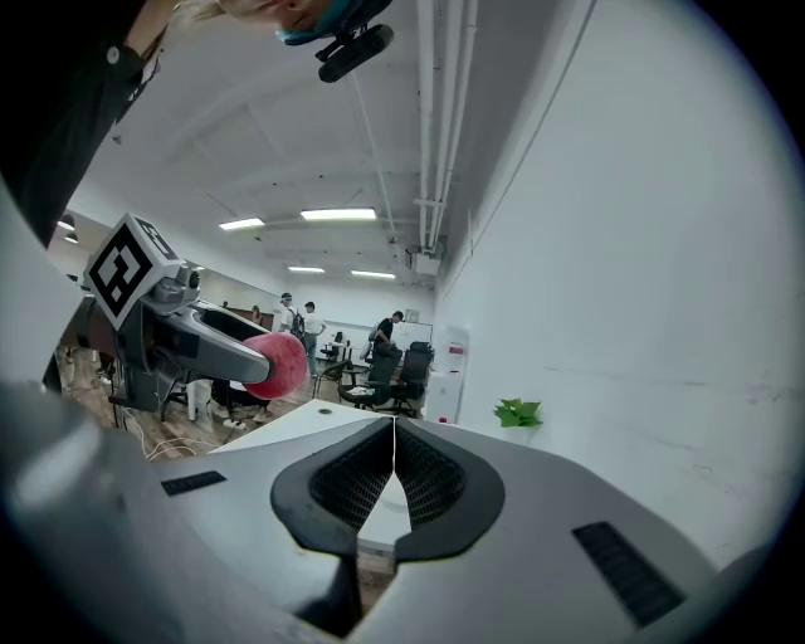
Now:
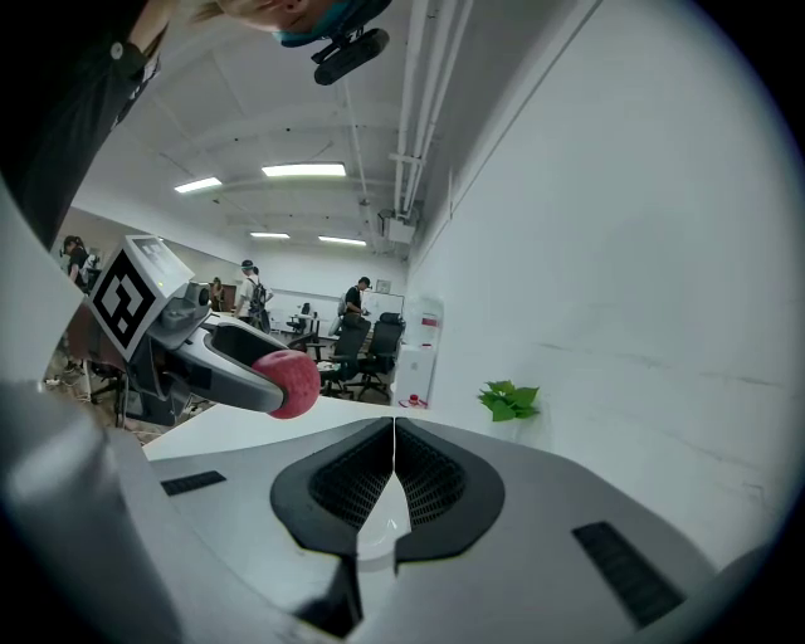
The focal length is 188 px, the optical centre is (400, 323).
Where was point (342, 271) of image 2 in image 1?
[374, 303]
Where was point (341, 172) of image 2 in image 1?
[371, 216]
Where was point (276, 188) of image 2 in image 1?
[312, 227]
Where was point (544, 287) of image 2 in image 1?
[543, 321]
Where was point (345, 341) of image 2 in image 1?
[378, 368]
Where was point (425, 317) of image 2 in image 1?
[452, 346]
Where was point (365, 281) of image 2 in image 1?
[398, 315]
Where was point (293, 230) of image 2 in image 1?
[328, 265]
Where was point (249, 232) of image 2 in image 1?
[287, 266]
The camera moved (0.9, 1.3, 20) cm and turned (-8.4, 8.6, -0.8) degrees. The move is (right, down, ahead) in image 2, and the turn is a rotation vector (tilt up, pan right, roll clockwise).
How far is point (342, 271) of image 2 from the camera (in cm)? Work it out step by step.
Match in image 1: (374, 303)
Lens distortion: small
Corrected for the turn = (374, 303) rotated by (8.4, -8.6, 0.8) degrees = (344, 273)
Shift in x = 344 - 342 = 2 px, too small to triangulate
Depth by eye: about 460.9 cm
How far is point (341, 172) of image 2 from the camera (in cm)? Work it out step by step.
Match in image 1: (371, 216)
Lens distortion: too large to triangulate
Depth by eye: about 201.2 cm
